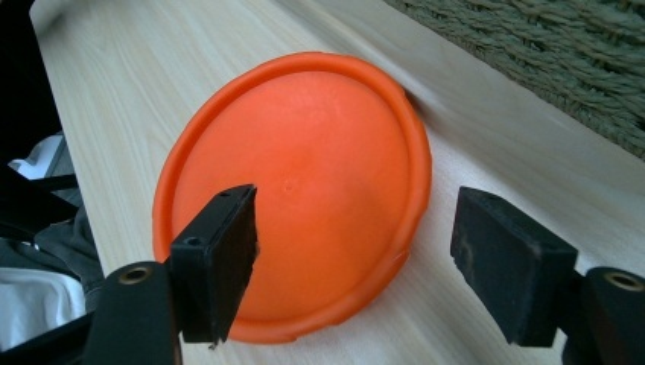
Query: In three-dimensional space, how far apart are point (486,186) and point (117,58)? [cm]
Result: It comes to 32.5 cm.
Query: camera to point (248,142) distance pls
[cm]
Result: Close to 18.9 cm.
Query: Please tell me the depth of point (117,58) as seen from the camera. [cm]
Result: 30.2 cm.
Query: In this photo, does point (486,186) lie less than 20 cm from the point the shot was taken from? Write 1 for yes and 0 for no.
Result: 1
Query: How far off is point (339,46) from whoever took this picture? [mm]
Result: I'd estimate 205 mm.
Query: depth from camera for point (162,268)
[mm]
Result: Depth: 68 mm.
